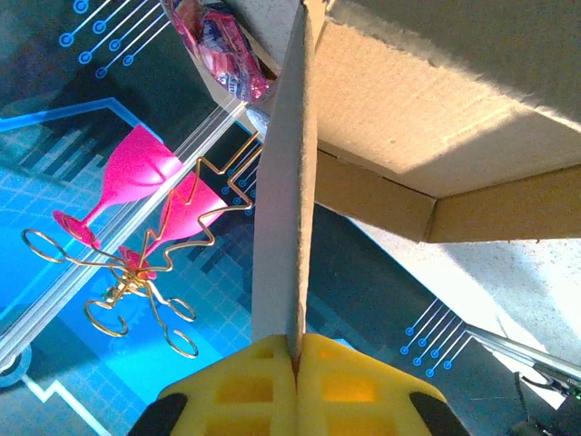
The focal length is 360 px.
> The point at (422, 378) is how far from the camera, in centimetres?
77.3
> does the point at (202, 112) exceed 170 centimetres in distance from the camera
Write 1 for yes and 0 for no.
0
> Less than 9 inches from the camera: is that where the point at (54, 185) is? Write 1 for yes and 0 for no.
0
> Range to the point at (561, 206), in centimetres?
17.2
